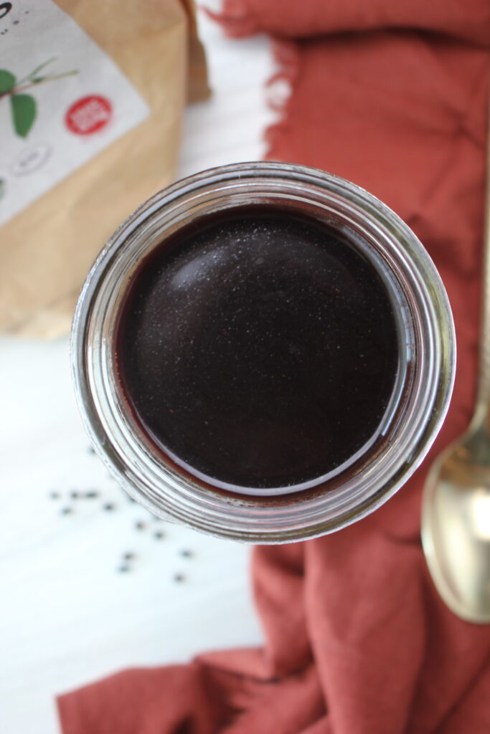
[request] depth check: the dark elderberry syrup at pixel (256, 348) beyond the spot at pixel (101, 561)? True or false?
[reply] False.
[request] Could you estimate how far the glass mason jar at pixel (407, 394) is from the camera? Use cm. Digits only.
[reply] 23.3
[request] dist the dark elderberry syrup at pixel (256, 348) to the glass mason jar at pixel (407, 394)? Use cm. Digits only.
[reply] 3.6
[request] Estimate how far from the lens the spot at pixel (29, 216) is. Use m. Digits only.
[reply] 0.263
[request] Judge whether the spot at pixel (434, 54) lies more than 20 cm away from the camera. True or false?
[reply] True.
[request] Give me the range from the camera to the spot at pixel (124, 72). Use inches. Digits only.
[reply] 9.7
